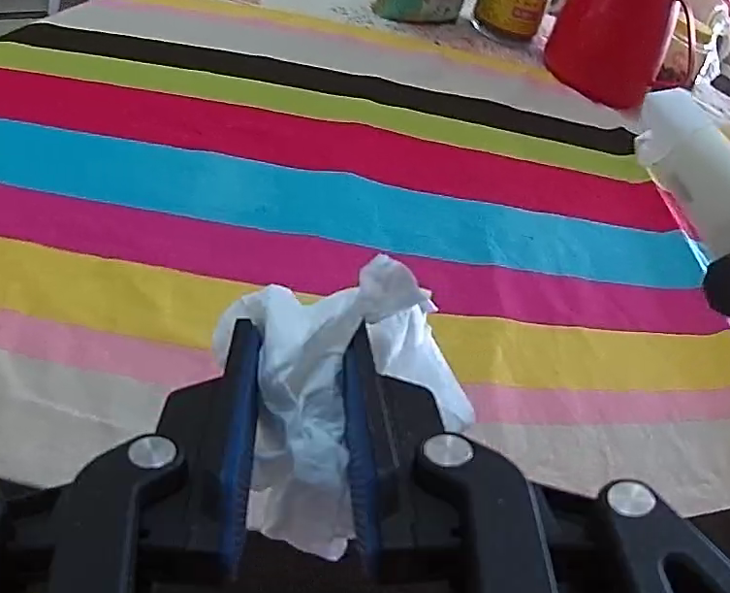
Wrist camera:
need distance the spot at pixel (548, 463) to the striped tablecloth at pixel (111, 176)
28.9 cm
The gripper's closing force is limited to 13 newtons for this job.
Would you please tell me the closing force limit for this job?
The closing force limit is 13 newtons.
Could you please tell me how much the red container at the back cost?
Sorry, the photo can't show that.
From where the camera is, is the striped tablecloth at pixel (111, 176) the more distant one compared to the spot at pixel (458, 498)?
Yes
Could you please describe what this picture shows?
A black gripper with blue-lined jaws holds a crumpled white cloth or tissue over a colourful striped tablecloth, with a red container and other items towards the back.
